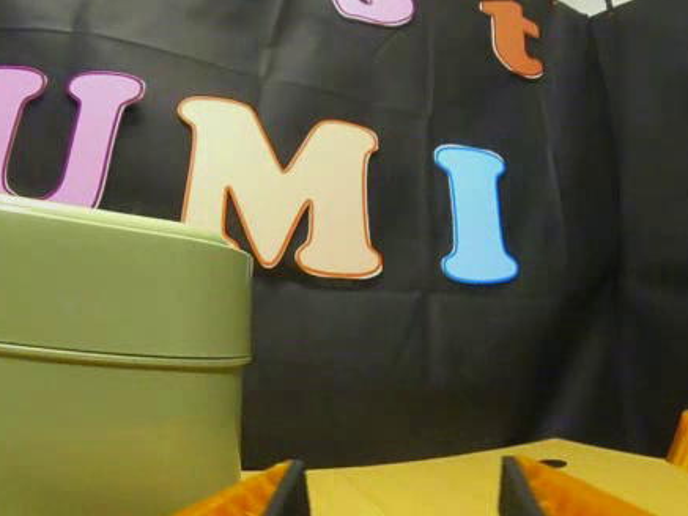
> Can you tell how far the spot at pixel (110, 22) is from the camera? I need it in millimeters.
661
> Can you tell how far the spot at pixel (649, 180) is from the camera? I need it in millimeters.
983
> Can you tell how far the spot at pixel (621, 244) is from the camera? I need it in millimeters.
1023
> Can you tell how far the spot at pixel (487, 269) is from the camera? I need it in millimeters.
884
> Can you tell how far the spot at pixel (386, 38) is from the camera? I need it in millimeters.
879
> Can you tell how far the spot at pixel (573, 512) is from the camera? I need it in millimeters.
94
